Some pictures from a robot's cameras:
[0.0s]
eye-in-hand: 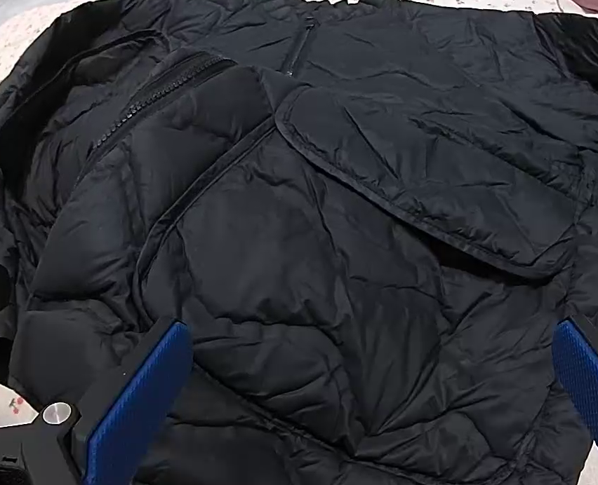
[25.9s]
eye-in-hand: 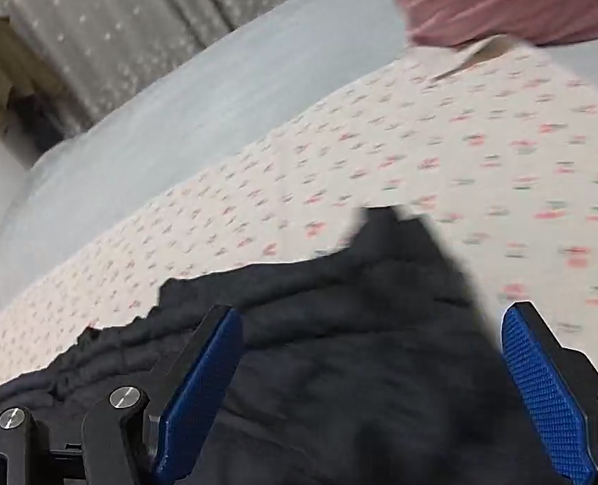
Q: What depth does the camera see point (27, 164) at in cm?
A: 233.1 cm
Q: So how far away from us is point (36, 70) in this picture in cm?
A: 205.9 cm
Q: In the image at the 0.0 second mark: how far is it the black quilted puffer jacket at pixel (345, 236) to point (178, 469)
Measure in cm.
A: 13.5 cm
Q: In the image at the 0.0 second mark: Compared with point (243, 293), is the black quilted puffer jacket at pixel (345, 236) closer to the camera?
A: No
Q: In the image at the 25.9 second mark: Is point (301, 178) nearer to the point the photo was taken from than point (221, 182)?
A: Yes
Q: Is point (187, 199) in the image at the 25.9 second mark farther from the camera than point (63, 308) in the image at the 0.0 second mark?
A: Yes
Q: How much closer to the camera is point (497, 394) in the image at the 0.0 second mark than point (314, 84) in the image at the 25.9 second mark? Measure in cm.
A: 36.5 cm
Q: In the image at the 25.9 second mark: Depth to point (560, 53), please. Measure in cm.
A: 34.2 cm
